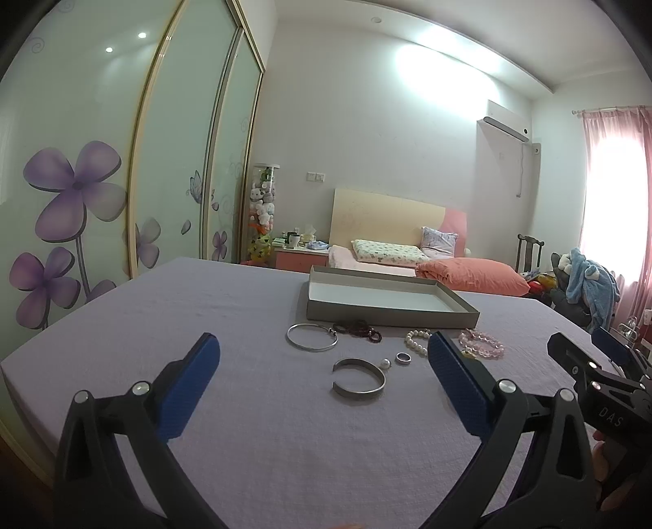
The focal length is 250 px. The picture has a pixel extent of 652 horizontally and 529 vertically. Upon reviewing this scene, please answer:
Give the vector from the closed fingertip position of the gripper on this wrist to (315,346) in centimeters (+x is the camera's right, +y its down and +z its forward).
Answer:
(-1.3, 7.6, 19.8)

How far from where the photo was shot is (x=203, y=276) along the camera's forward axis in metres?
0.514

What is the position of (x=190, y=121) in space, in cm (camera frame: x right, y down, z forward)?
(-75.7, -81.1, 109.2)

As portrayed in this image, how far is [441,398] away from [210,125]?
5.869 ft

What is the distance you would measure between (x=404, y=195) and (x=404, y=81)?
1.332 meters

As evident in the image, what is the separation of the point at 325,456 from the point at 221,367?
155 mm

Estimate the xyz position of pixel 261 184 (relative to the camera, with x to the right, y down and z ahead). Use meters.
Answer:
(-0.586, -0.737, 2.154)

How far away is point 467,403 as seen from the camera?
0.069 m

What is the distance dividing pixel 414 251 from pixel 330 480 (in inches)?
90.30

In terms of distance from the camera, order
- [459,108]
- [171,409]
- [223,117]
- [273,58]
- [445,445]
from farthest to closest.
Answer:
[459,108]
[273,58]
[223,117]
[445,445]
[171,409]

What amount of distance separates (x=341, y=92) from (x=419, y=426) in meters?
2.728

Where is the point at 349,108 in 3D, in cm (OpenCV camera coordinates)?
(24.5, -159.9, 217.1)

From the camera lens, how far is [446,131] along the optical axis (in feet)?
7.369

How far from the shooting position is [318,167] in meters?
2.325

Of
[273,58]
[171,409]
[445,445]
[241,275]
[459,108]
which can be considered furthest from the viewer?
[459,108]

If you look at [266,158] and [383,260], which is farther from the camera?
[266,158]

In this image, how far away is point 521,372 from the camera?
0.272 meters

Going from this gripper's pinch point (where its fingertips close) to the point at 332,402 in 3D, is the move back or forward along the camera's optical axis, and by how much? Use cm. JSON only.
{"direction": "forward", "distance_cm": 9.9}

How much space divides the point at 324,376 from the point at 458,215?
2.689 metres

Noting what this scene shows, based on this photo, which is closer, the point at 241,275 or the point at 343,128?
the point at 241,275

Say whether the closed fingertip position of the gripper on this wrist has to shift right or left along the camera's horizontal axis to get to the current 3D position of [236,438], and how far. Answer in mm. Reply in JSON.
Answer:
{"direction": "left", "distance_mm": 75}

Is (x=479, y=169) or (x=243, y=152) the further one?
(x=479, y=169)

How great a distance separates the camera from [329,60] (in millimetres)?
2012

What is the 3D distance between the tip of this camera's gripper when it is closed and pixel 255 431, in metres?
0.135

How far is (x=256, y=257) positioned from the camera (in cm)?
229.4

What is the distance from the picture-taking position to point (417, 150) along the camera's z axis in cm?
230.5

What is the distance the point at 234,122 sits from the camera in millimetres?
1704
